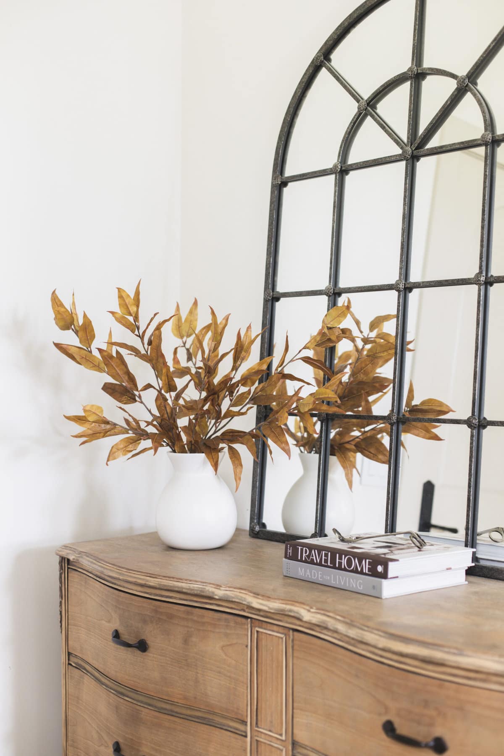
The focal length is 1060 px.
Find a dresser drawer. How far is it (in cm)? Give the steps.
Location: (172, 646)
Opposite edges: (68, 605), (246, 683)
Apparent size = sqrt((246 - 68)^2 + (683 - 605)^2) = 194 px
Physical size: about 32.8 cm
Distance from the camera = focal length * physical size / apparent size = 1060 * 32.8 / 194 = 179.2 cm
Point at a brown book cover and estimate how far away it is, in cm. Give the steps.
Location: (378, 555)
Opposite edges: (284, 552), (471, 559)
Apparent size = sqrt((471 - 284)^2 + (559 - 552)^2) = 187 px
Physical size: about 30.5 cm
Distance from the camera = focal length * physical size / apparent size = 1060 * 30.5 / 187 = 172.9 cm
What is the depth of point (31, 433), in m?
2.156
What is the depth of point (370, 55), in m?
2.073
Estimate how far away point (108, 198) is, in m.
2.323
